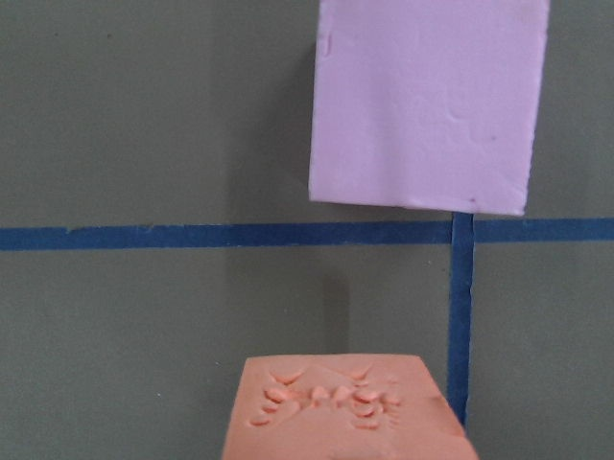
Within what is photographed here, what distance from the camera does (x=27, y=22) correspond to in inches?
6.80

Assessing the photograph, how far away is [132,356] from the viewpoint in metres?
0.195

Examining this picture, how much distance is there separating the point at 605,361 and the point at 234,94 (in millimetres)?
200

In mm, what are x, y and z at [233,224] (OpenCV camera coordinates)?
(-31, -3, 187)

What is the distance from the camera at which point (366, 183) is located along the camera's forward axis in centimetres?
12.6

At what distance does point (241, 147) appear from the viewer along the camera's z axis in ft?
0.597

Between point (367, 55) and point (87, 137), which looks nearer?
point (367, 55)

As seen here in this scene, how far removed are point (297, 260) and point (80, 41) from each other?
12.3cm

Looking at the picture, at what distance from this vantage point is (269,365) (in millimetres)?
138

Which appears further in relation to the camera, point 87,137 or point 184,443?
point 184,443

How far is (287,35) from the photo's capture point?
0.576 feet

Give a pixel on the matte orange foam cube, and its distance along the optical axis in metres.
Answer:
[345, 407], 0.120 metres

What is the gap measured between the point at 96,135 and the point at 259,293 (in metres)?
0.093

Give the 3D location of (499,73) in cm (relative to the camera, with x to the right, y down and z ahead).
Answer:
(5.3, -4.4, 12.2)

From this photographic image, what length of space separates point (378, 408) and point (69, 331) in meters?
0.142

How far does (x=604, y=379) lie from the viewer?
0.656 feet

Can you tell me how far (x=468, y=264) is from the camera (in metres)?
0.191

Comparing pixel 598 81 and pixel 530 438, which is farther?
pixel 530 438
